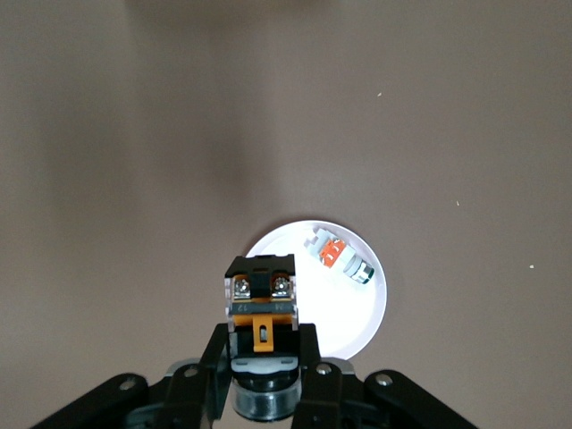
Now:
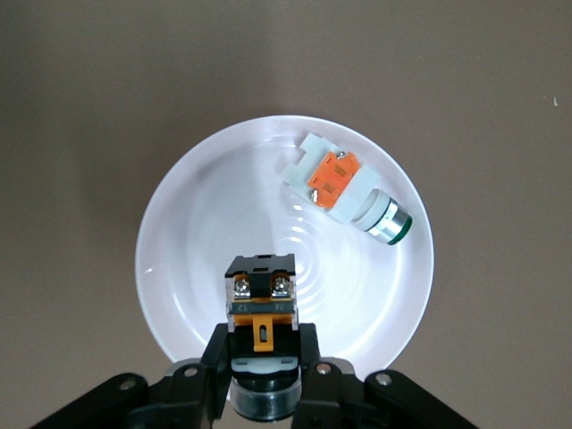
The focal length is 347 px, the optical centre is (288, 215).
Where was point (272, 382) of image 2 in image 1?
moved
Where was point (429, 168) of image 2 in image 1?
[386, 241]
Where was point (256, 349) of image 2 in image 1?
moved
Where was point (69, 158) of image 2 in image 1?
[200, 240]
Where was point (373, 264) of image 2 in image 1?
[355, 293]
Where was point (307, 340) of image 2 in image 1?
on the gripper
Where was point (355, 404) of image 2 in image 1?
on the gripper
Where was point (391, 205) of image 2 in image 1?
[363, 263]
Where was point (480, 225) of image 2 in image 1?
[416, 271]
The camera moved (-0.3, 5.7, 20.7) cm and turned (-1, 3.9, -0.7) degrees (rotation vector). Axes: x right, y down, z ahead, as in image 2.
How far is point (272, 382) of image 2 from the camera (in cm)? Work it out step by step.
Match in image 1: it moved, so can't triangulate
Estimated depth ~ 13.6 cm
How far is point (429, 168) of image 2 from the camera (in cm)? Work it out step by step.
Match in image 1: (386, 241)
Lens distortion: small
Without the rotation = (386, 241) rotated by (1, -3.9, 0.7) degrees = (361, 236)
Shift in x = 361 - 429 = -68 px
Pixels from centre = 361 - 288 = 73 px
Depth = (focal length * move right - pixels from centre * move ahead) / shift = (347 * (-0.3) - 73 * 20.7) / (-68) = (-104.1 - 1511.1) / (-68) = -1615.2 / (-68) = 23.8 cm
